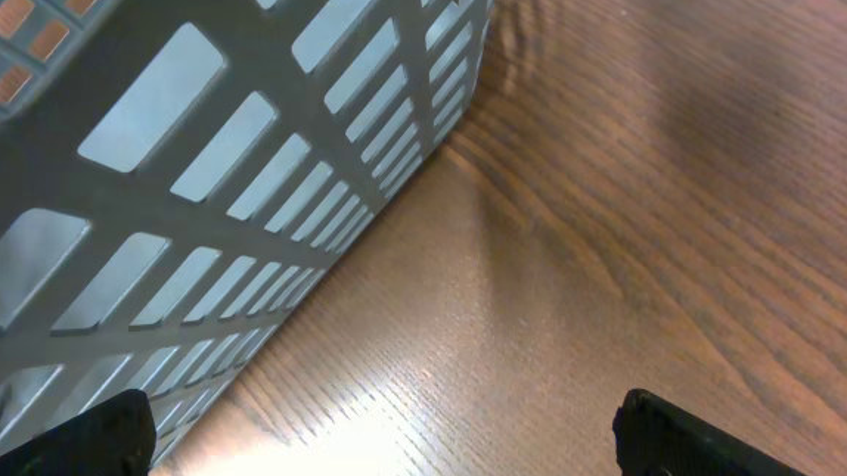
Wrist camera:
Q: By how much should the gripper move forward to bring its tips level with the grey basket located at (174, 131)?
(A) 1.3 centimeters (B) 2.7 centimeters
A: (A)
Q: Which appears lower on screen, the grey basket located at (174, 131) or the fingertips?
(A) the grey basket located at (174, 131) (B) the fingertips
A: (B)
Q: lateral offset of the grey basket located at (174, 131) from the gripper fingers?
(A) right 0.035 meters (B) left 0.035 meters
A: (B)
